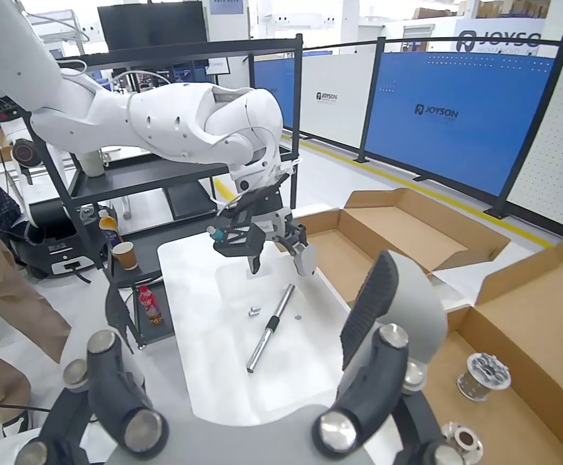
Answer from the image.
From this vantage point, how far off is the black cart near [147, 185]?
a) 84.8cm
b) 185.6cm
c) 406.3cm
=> a
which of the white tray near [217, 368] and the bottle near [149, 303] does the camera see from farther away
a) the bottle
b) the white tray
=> a
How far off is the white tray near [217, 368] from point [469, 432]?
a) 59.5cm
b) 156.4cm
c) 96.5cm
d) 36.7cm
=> d
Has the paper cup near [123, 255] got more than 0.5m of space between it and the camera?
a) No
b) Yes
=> b
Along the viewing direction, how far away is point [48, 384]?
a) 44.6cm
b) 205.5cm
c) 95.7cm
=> c
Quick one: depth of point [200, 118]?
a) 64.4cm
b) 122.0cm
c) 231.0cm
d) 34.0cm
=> d
